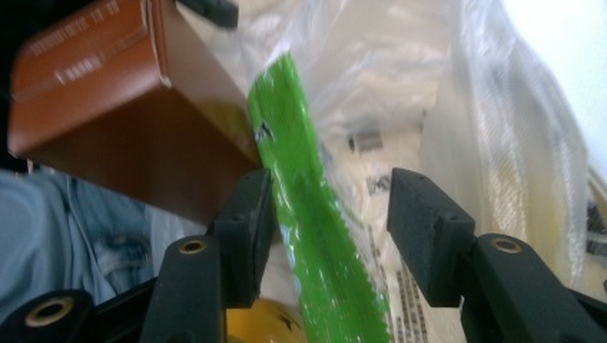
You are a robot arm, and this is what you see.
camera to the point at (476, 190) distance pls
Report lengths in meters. It's 0.134m away.
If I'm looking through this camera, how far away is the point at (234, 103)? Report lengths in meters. Roughly 0.134m.
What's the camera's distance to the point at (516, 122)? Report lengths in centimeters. That's 11.7cm.
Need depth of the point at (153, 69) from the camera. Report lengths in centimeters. About 8.5cm from the camera.
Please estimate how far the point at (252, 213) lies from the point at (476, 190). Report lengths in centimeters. 10.5cm or so.
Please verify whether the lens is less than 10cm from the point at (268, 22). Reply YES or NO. NO
